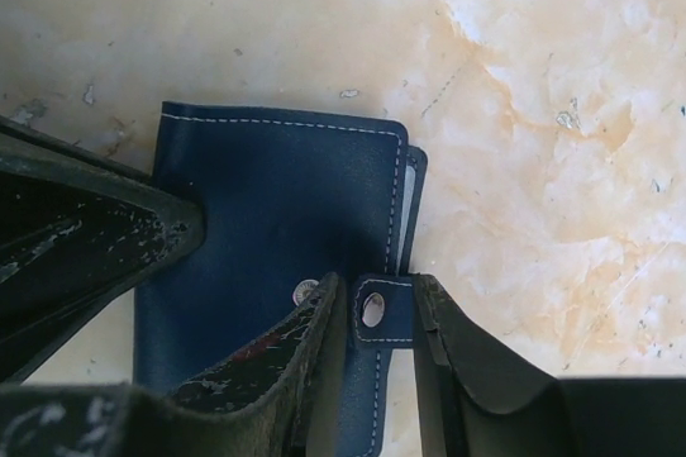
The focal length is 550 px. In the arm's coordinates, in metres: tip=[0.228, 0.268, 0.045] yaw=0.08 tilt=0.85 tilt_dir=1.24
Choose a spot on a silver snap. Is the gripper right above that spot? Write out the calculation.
Silver snap: at (374, 301)
Where the gripper would land: (365, 274)
Gap right in the image ≈ 0.002 m
Gap up in the image ≈ -0.008 m
Image right, in the arm's axes = (cos(yaw), sin(yaw)) = (cos(0.08), sin(0.08)) = (0.997, 0.080)
Image up, in the arm's axes = (-sin(yaw), cos(yaw)) = (-0.080, 0.997)
Move = gap right × image right + gap up × image up = 0.002 × (0.997, 0.080) + (-0.008) × (-0.080, 0.997) = (0.003, -0.008) m
Target = tip + move = (0.228, 0.268) + (0.003, -0.008) = (0.231, 0.260) m
Length of the move = √(0.003² + (-0.008)²) = 0.009 m
Lined up (within 0.02 m)? 0.009 < 0.02, so yes
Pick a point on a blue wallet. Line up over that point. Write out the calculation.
Blue wallet: at (303, 181)
Where the gripper would land: (365, 274)
Gap right in the image ≈ -0.017 m
Gap up in the image ≈ 0.027 m
Image right, in the arm's axes = (cos(yaw), sin(yaw)) = (cos(0.08), sin(0.08)) = (0.997, 0.080)
Image up, in the arm's axes = (-sin(yaw), cos(yaw)) = (-0.080, 0.997)
Move = gap right × image right + gap up × image up = -0.017 × (0.997, 0.080) + 0.027 × (-0.080, 0.997) = (-0.019, 0.026) m
Target = tip + move = (0.228, 0.268) + (-0.019, 0.026) = (0.209, 0.294) m
Length of the move = √((-0.019)² + 0.026²) = 0.032 m
Lined up before the move (within 0.02 m)? 0.032 ≥ 0.02, so no
